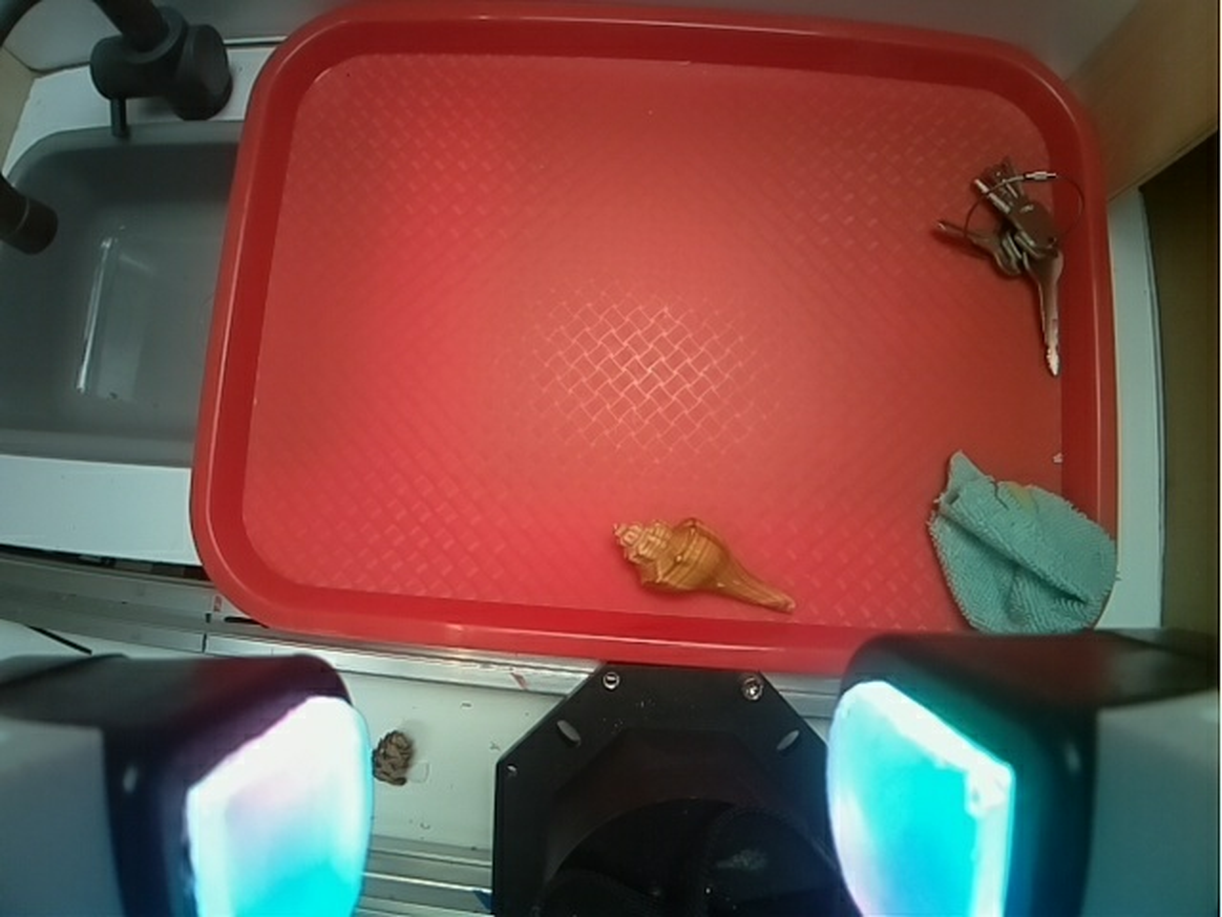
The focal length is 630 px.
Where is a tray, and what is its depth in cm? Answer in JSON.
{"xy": [222, 381], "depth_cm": 29.4}
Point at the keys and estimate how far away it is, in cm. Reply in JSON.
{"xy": [1016, 239], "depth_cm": 27.9}
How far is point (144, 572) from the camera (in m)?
0.32
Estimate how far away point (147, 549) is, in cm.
31.8
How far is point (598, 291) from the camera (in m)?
0.30
